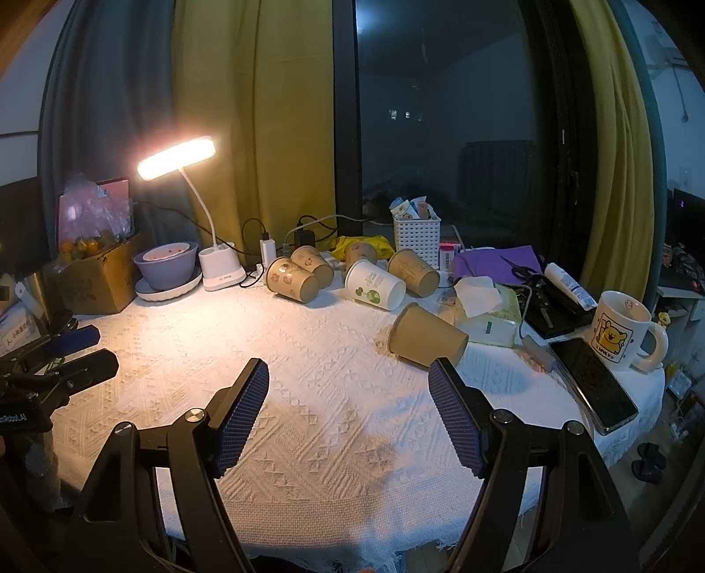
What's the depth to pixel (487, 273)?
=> 493 millimeters or so.
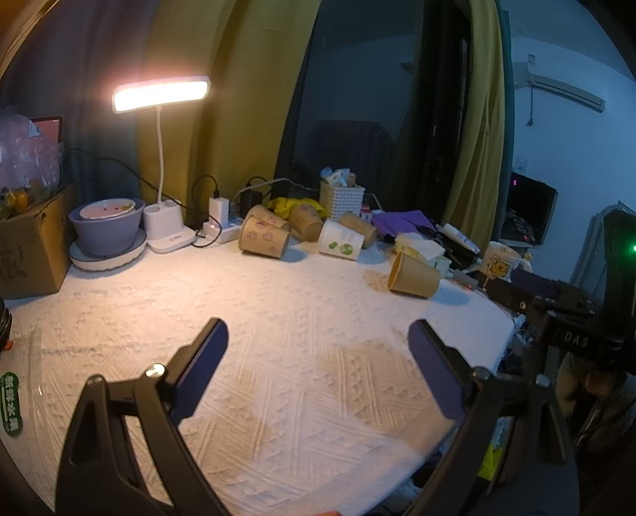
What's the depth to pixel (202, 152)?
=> 465 millimeters or so.
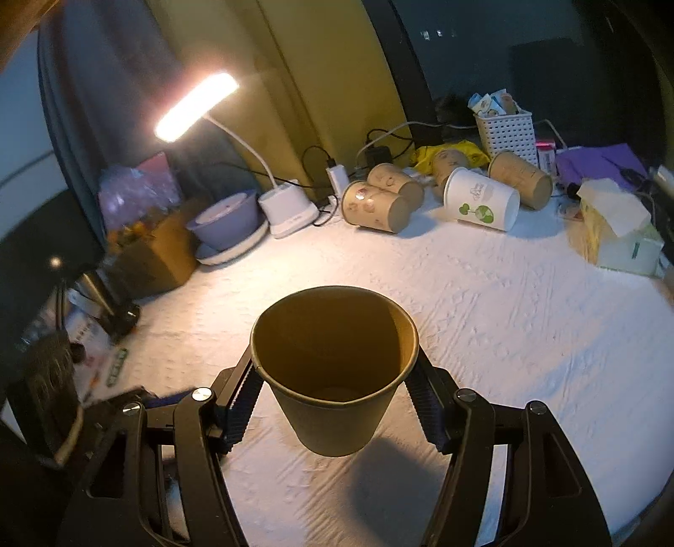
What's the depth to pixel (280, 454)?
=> 162 millimeters or so.
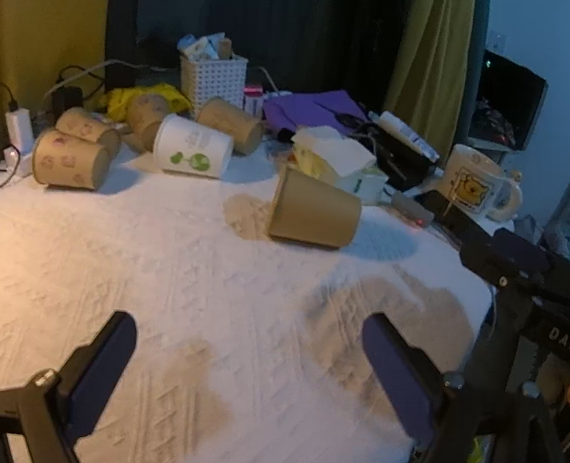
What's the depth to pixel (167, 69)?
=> 486 millimeters or so.
